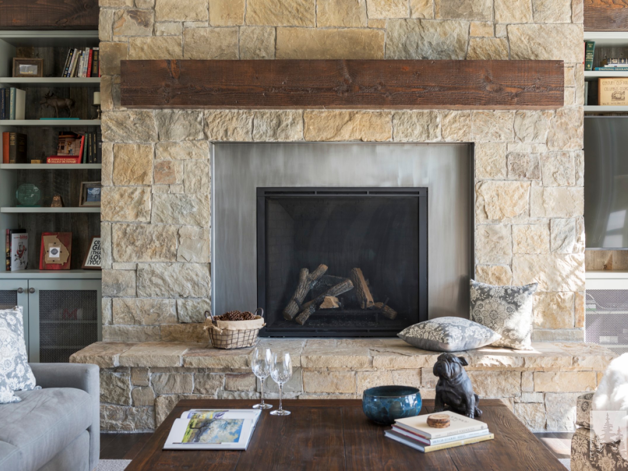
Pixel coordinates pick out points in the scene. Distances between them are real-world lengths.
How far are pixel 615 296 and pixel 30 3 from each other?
4022 millimetres

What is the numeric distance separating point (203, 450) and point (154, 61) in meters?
2.24

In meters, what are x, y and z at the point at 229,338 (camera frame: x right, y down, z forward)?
(-0.45, 0.55, 3.05)

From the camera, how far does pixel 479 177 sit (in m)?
3.29

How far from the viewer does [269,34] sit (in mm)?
3271

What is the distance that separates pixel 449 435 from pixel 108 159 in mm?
2503

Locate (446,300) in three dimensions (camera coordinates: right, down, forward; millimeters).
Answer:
(791, 388, 3412)

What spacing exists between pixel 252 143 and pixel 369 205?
0.79 metres

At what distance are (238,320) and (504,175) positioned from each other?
1.71 m

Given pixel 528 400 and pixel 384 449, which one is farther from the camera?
pixel 528 400

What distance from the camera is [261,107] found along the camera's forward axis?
10.4 feet

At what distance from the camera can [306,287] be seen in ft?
11.4

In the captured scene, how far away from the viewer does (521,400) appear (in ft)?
9.90

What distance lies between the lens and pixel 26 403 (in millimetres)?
2204

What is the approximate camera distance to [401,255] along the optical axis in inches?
136

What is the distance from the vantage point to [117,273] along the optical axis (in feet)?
10.9

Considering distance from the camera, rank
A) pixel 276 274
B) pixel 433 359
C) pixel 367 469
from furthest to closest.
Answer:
pixel 276 274 > pixel 433 359 > pixel 367 469

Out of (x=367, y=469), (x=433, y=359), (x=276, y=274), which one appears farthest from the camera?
(x=276, y=274)

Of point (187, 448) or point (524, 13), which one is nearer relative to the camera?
point (187, 448)

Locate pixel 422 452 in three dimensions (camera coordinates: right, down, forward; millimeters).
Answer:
(304, 608, 1598)

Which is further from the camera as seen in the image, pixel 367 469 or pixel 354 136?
pixel 354 136

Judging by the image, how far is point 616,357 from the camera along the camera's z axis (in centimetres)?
295

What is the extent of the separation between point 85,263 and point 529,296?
273cm
